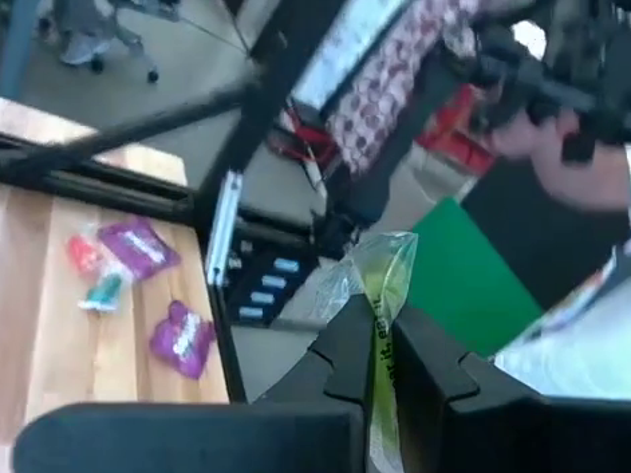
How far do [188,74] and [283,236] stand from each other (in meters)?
2.806

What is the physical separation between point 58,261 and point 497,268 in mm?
1709

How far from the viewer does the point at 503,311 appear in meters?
1.752

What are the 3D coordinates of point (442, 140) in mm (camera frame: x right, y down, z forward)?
(1287, -972, 4317)

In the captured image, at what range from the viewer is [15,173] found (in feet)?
1.691

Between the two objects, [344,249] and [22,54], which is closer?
[344,249]

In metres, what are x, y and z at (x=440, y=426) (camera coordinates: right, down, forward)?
(0.018, 0.027, 0.059)

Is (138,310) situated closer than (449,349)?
No

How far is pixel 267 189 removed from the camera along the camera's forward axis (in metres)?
2.624

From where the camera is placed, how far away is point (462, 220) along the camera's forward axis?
2045 mm

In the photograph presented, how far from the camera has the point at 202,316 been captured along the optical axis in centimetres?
53.3

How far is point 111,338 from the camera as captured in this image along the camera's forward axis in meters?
0.450

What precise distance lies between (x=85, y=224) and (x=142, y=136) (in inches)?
5.11

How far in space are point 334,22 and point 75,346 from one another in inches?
17.32

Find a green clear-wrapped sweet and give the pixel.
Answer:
(386, 282)

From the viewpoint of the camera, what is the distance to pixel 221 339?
524mm

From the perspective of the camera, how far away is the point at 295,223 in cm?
79.0

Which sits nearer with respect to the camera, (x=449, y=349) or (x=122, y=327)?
(x=449, y=349)
